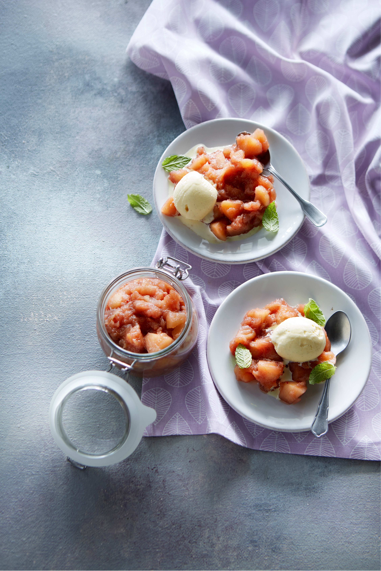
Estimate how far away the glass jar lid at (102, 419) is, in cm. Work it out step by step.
Edge pixels: (49, 418), (155, 418)
Real span across the view ≈ 10.2 cm
Span in pixels = 155 − 49 = 106 px
Focal length ≈ 1210 px
Distance = focal length × real span ÷ span in pixels = 1210 × 10.2 ÷ 106 = 116.4 cm
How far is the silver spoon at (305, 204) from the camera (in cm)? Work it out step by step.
Edge pixels: (262, 155), (322, 225)
Real span across the view ≈ 9.8 cm
Span in pixels = √((322 − 262)² + (225 − 155)²) = 92 px
Distance = focal length × real span ÷ span in pixels = 1210 × 9.8 ÷ 92 = 128.9 cm
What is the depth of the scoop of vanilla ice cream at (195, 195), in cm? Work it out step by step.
Edge pixels: (178, 181), (209, 212)
Real span across the view ≈ 4.5 cm
Span in pixels = √((209 − 178)² + (212 − 181)²) = 44 px
Distance = focal length × real span ÷ span in pixels = 1210 × 4.5 ÷ 44 = 123.8 cm
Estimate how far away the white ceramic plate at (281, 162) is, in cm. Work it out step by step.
Edge pixels: (152, 190), (309, 190)
Real span across the view ≈ 16.8 cm
Span in pixels = 309 − 152 = 157 px
Distance = focal length × real span ÷ span in pixels = 1210 × 16.8 ÷ 157 = 129.5 cm
